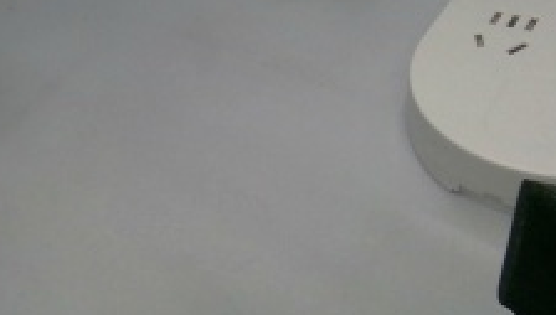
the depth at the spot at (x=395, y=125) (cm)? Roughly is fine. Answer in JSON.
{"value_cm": 24}
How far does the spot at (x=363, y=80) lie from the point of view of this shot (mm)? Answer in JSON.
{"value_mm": 262}
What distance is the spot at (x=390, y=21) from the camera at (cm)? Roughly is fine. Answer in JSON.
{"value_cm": 28}
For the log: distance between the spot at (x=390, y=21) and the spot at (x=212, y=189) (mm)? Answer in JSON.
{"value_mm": 127}
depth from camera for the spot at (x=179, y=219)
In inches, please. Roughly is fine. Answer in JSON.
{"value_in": 9}
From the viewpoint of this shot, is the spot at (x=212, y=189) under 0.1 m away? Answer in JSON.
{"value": false}
